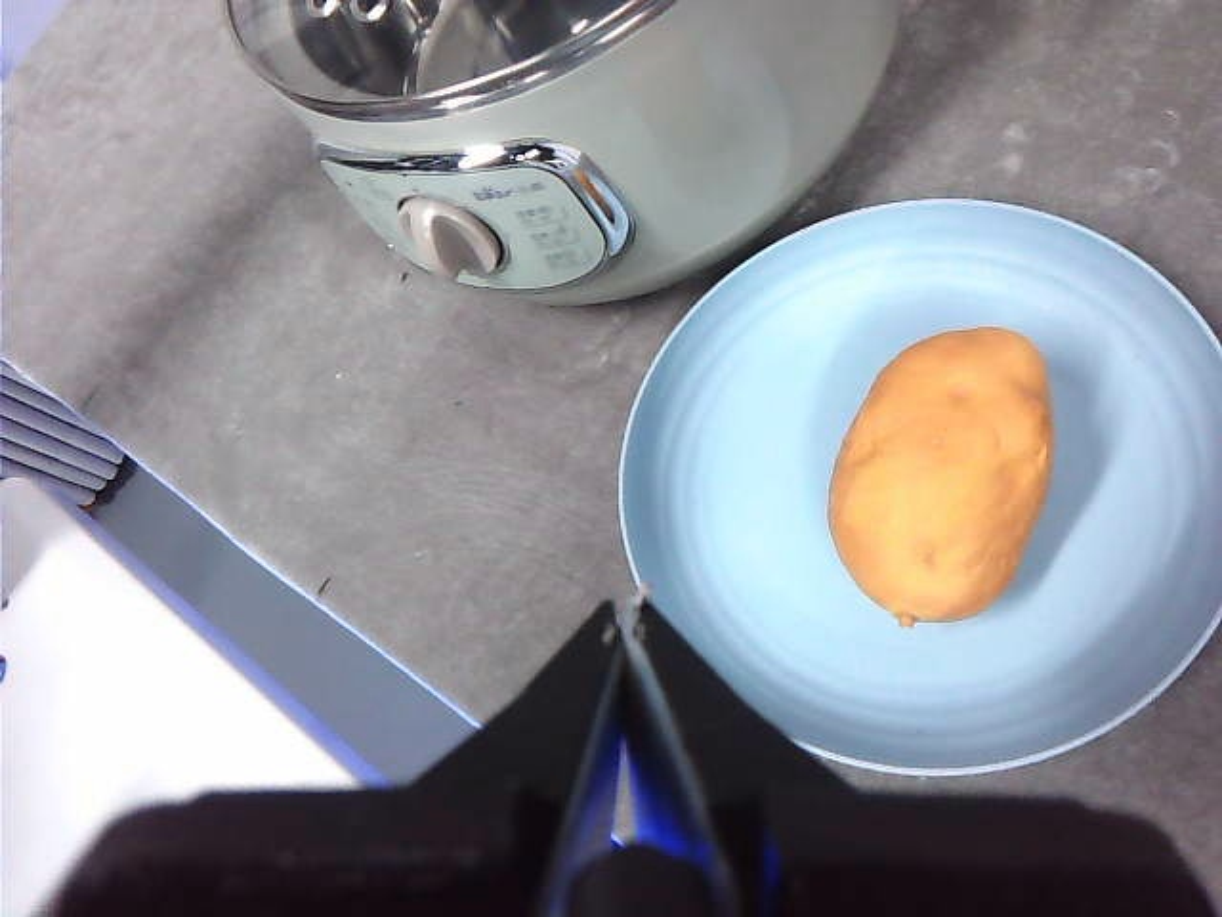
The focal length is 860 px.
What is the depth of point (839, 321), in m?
0.335
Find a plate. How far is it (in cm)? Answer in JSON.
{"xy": [745, 423], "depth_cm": 33.4}
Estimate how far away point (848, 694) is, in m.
0.286
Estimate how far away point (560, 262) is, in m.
0.318
